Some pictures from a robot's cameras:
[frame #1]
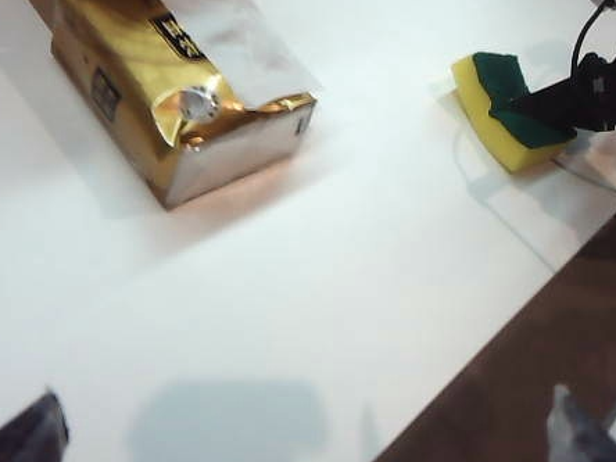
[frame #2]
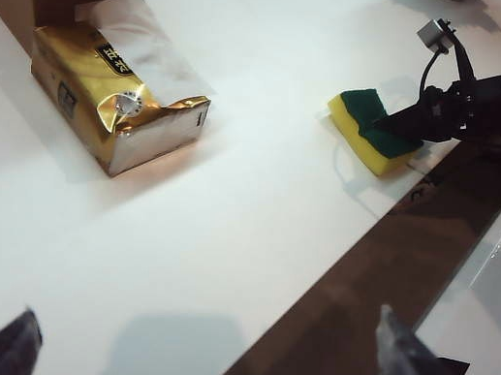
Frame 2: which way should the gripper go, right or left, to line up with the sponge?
right

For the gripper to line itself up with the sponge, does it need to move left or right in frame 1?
right

